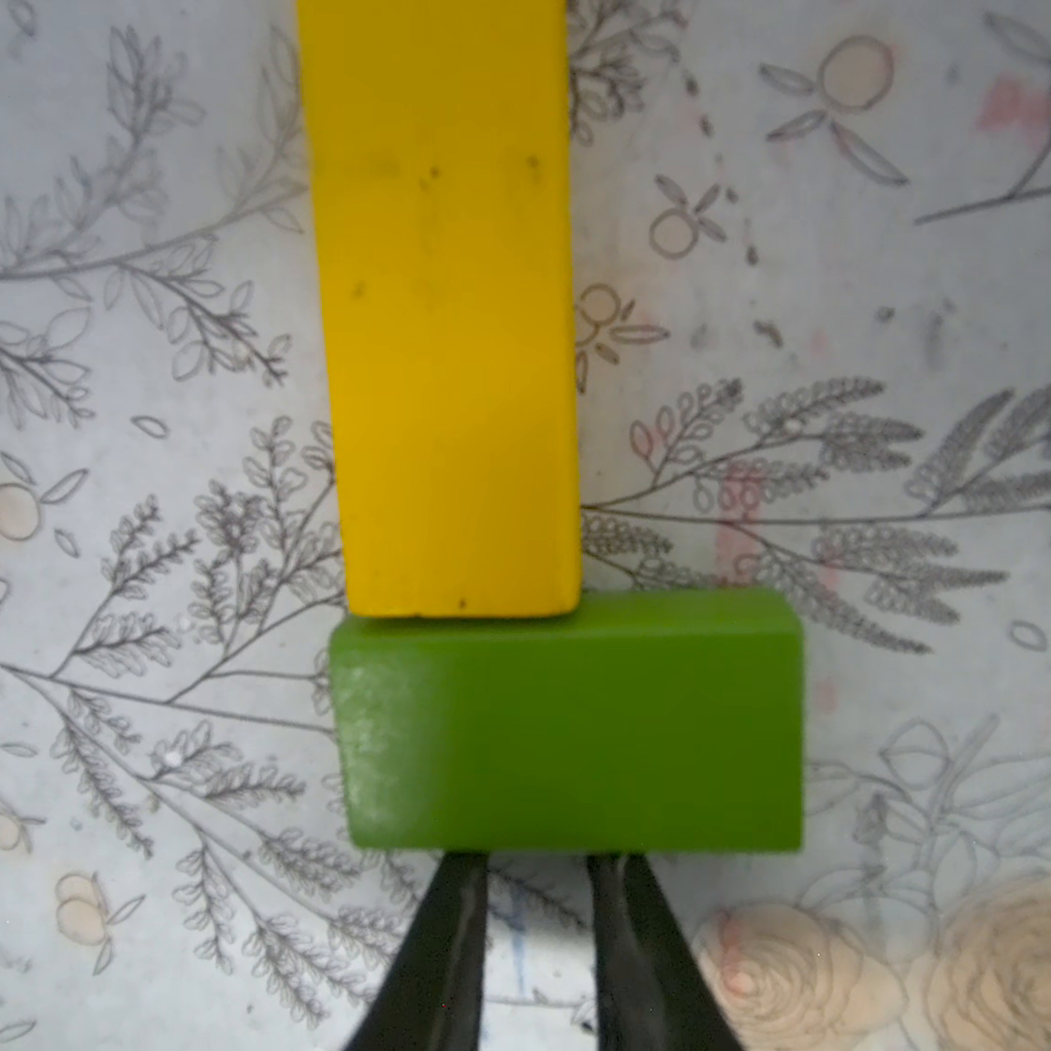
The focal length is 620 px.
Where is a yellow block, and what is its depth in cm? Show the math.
Pixel: (435, 41)
Edge pixels: (321, 289), (570, 281)
Apparent span = √((570 - 321)² + (289 - 281)²) = 249 px
Real span ≈ 2.9 cm
Distance from the camera = focal length · real span / apparent span = 620 · 2.9 / 249 = 7.2 cm
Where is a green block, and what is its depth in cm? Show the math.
Pixel: (606, 729)
Edge pixels: (338, 727), (801, 719)
Apparent span = √((801 - 338)² + (727 - 719)²) = 463 px
Real span ≈ 5.8 cm
Distance from the camera = focal length · real span / apparent span = 620 · 5.8 / 463 = 7.8 cm
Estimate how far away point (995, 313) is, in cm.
7.9
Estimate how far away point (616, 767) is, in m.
0.077
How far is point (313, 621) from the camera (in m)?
0.095
